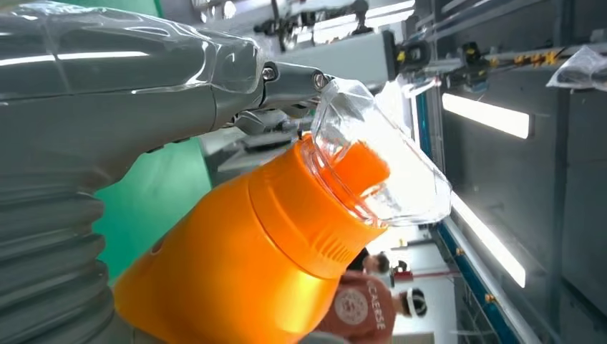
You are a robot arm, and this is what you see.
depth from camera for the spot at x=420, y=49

The camera is 1.432 metres from the spot at x=420, y=49.

